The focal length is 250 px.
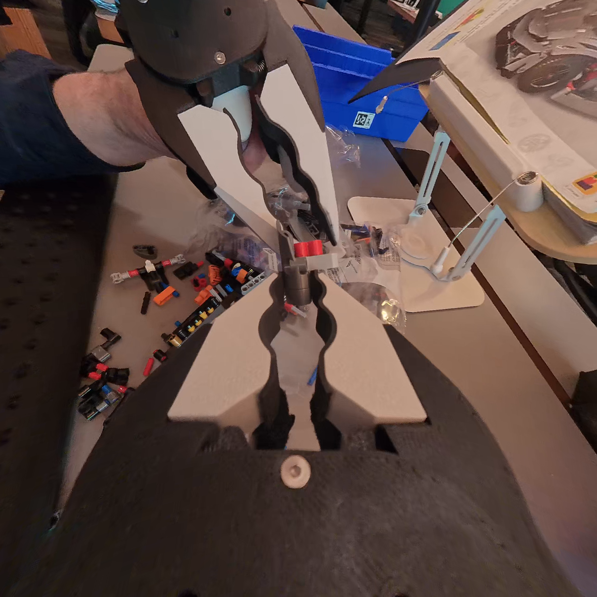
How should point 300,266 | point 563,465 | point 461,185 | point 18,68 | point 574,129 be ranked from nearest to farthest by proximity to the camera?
1. point 300,266
2. point 574,129
3. point 18,68
4. point 563,465
5. point 461,185

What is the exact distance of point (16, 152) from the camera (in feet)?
0.773

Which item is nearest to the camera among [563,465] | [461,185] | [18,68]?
[18,68]

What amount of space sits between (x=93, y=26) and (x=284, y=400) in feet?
4.884

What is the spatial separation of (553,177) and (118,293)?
39.0 cm

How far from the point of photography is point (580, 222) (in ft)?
0.549

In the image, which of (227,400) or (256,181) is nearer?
(227,400)

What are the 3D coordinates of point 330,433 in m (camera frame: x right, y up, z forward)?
(0.030, -0.123, 0.228)

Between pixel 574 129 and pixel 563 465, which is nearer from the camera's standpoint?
pixel 574 129

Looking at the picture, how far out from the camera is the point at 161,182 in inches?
13.85

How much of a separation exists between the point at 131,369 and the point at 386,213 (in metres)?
0.417

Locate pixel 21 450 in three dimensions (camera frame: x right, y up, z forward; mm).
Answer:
(-181, -100, 164)

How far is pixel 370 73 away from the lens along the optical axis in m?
0.628

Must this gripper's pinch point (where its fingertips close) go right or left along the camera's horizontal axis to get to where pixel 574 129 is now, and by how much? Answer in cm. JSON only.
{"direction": "right", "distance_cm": 21.0}

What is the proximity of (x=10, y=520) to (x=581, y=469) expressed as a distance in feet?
1.609

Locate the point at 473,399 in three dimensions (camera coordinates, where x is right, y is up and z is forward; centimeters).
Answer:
(19.7, -11.4, 28.3)

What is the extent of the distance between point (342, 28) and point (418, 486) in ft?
4.533

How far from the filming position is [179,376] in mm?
73

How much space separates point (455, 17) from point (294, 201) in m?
0.375

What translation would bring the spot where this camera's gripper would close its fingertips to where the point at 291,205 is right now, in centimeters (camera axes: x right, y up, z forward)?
(-1.0, 10.5, 17.1)

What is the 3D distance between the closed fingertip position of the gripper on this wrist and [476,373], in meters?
0.281

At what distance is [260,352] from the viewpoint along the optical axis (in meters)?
0.082

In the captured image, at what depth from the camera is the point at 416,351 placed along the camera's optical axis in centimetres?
8.3

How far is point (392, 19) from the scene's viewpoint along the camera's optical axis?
3427mm

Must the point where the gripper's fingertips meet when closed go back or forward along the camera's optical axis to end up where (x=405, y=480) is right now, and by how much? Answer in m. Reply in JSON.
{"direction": "back", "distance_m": 0.104}

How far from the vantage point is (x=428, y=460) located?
0.180 ft

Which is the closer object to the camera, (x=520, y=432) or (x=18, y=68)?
(x=18, y=68)
